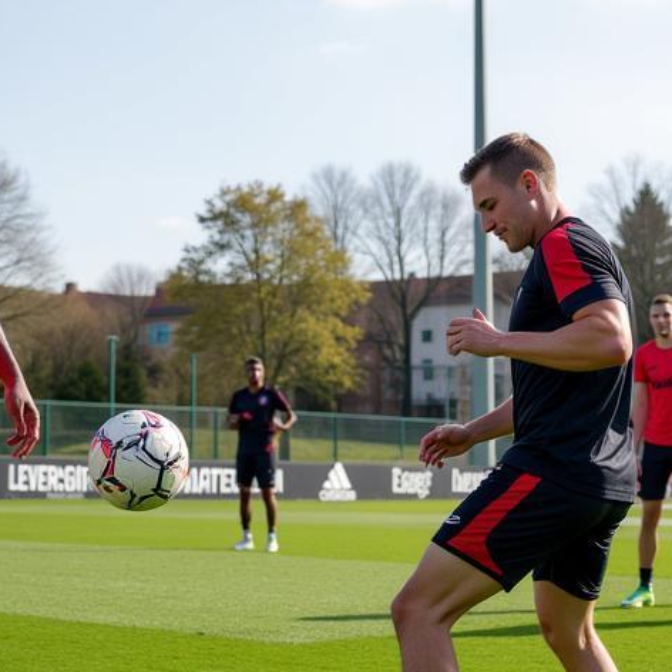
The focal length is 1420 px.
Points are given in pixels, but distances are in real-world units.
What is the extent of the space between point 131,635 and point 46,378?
53580mm

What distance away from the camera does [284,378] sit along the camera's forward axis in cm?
6128

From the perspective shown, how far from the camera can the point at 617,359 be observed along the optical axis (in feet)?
12.5

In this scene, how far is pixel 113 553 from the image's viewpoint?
1548 cm

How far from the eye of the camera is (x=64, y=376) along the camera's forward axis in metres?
61.6

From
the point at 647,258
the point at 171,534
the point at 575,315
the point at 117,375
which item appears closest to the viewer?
the point at 575,315

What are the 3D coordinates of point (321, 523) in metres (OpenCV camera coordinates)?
(-0.26, 3.25, 24.52)

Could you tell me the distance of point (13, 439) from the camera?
4.54 metres

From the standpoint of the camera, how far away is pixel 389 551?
54.8 feet

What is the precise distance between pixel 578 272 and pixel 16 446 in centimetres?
191

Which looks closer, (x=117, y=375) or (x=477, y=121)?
(x=477, y=121)

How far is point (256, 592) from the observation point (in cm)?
1112

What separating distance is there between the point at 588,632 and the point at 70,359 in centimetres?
6292

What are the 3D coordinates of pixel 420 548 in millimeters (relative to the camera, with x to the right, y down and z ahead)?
(1026, 2588, 17220)

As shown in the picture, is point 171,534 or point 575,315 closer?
point 575,315

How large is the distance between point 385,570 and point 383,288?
216 ft

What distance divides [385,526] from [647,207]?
53781mm

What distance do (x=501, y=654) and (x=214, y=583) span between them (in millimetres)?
4747

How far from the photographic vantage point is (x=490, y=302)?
96.3 feet

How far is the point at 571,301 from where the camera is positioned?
3906 millimetres

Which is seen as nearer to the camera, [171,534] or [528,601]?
[528,601]

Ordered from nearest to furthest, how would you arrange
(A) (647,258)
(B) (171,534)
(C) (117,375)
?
1. (B) (171,534)
2. (C) (117,375)
3. (A) (647,258)

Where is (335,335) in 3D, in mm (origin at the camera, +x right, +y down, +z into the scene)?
(-47, -15, 62567)
